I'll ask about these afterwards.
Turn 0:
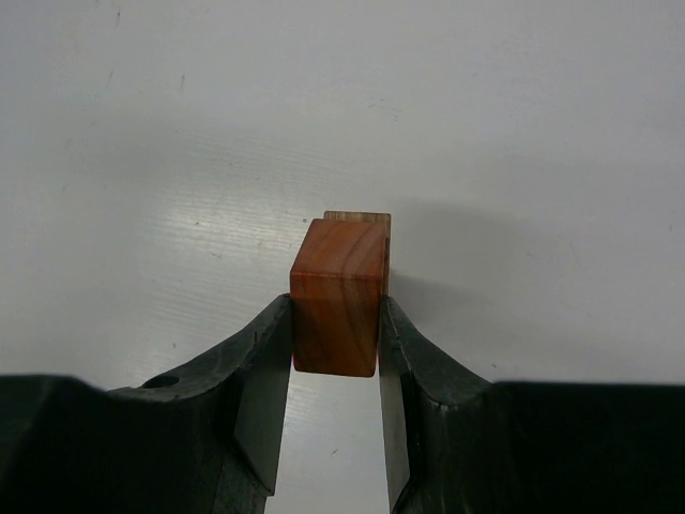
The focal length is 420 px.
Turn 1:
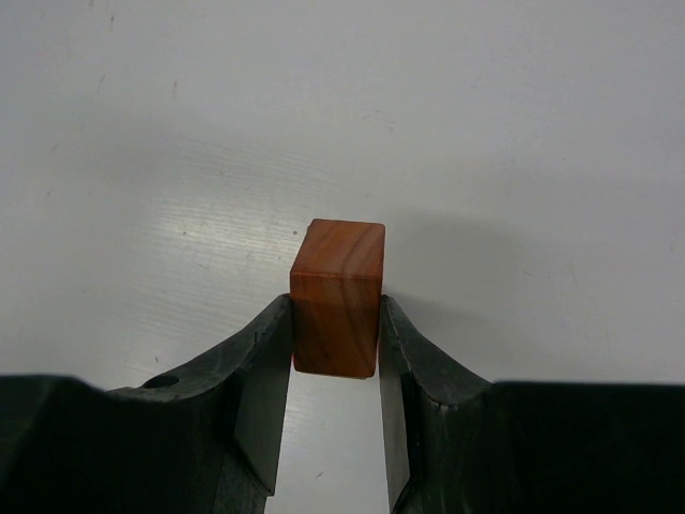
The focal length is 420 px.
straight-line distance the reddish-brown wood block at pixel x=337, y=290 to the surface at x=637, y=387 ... 4.1 inches.
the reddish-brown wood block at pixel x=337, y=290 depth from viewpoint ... 5.3 inches.
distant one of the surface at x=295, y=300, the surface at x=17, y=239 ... The surface at x=17, y=239.
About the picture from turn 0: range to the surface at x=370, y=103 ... 13.7 inches.
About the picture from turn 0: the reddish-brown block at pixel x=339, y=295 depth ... 5.3 inches.
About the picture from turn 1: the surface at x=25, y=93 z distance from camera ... 13.9 inches.
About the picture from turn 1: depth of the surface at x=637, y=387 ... 1.3 inches.
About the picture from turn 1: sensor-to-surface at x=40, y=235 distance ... 13.1 inches.
